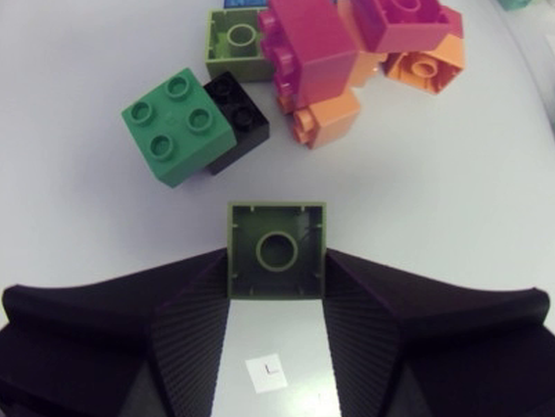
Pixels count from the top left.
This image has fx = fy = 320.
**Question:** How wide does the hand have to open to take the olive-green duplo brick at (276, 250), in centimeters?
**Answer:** About 3.0 cm across.

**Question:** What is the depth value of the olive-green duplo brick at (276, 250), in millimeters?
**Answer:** Somewhere near 96 mm.

